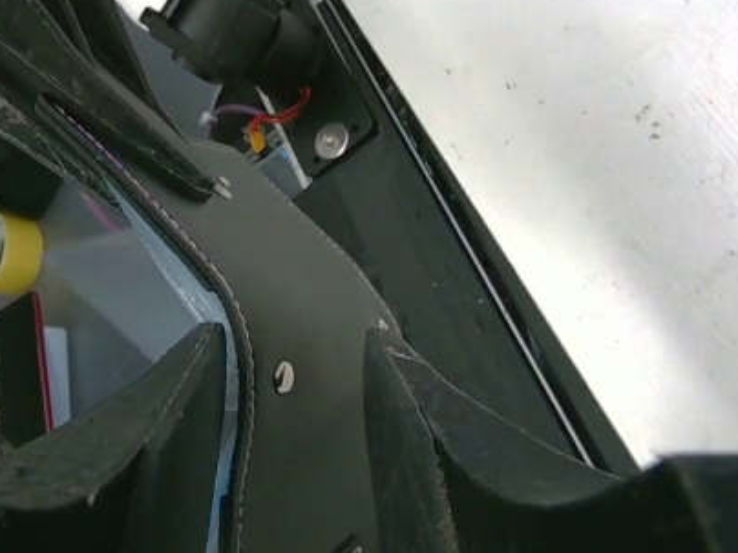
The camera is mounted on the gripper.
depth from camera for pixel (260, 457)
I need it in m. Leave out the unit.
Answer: 0.14
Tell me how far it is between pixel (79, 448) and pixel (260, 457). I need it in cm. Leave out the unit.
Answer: 6
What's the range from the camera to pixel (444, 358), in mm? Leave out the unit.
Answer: 493
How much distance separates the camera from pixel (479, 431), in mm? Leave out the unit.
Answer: 91
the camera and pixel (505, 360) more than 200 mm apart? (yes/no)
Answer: Yes.
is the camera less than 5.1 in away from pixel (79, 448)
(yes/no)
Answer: Yes.
